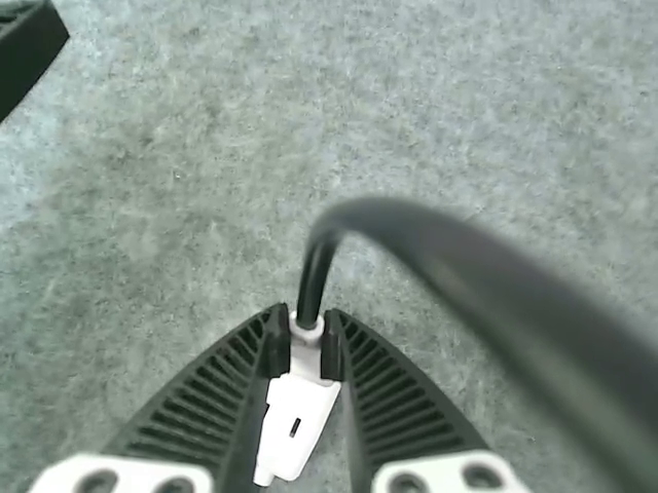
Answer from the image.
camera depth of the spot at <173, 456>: 3.1 in
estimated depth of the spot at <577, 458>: 6.9 in
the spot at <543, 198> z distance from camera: 8.1 in
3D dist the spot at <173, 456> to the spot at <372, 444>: 1.4 in
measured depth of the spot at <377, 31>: 9.2 in
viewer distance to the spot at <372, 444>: 3.3 in
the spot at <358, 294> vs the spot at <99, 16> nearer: the spot at <358, 294>
